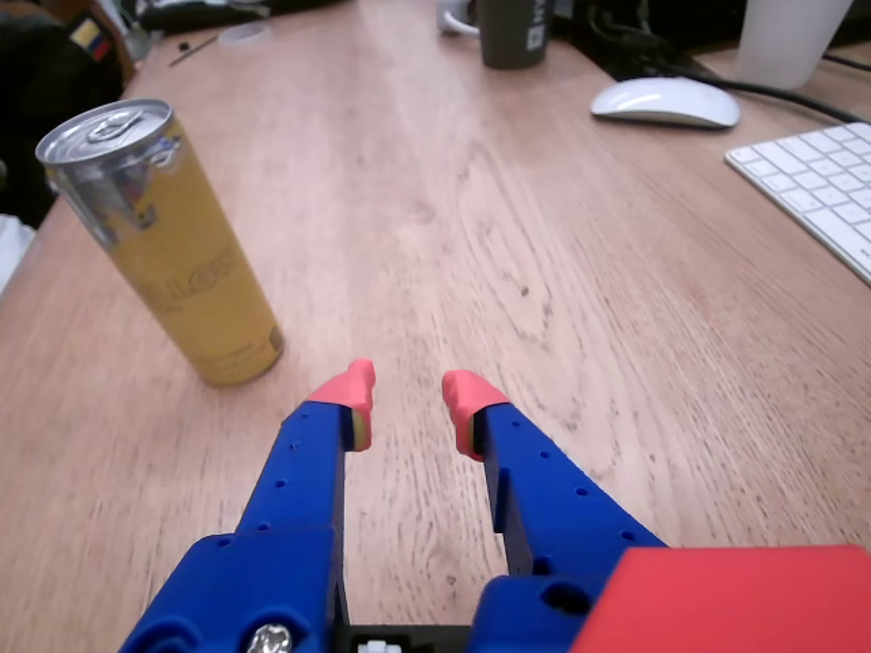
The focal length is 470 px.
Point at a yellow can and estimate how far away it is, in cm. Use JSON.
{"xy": [123, 162], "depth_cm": 17.5}
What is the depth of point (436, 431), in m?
0.23
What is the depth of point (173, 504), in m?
0.23
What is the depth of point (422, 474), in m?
0.22
